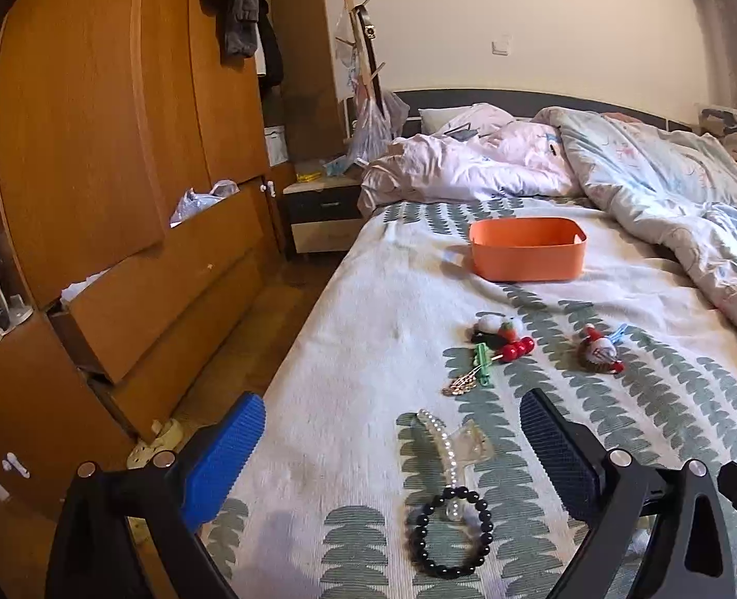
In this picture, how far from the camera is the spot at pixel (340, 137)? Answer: 161.5 cm.
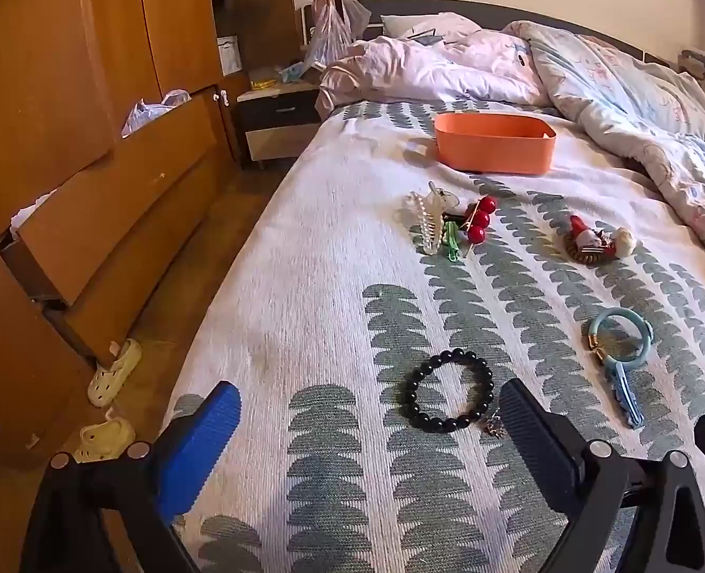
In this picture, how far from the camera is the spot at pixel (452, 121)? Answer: 51.9 cm.
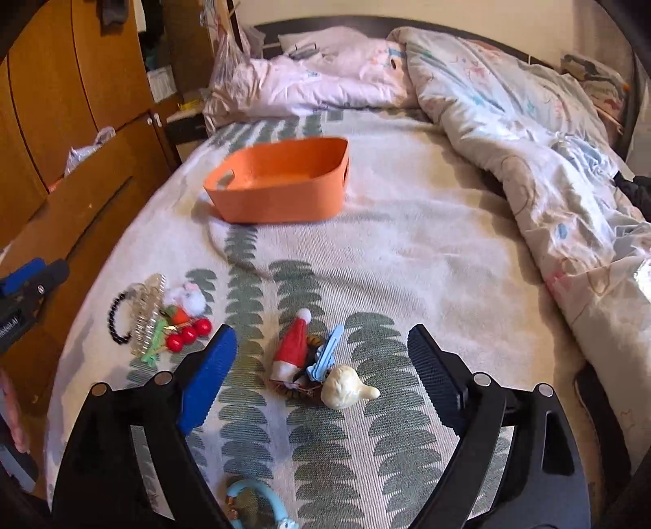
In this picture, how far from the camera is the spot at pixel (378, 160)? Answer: 43.9 cm.
